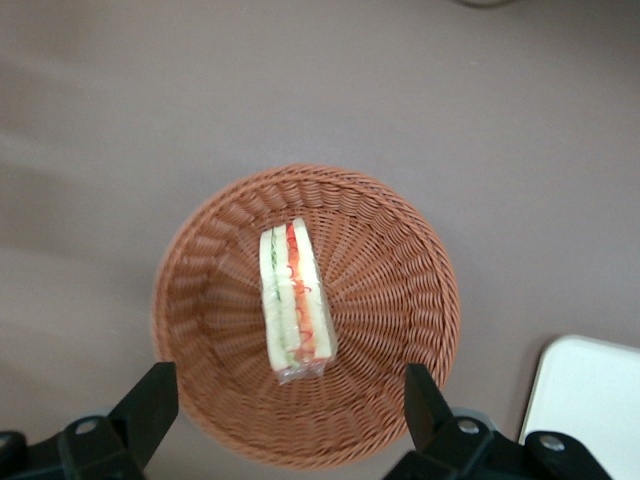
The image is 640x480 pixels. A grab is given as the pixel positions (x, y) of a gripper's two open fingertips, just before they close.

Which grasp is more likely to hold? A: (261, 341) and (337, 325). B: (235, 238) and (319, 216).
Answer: A

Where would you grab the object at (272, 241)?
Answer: [[248, 339], [346, 314]]

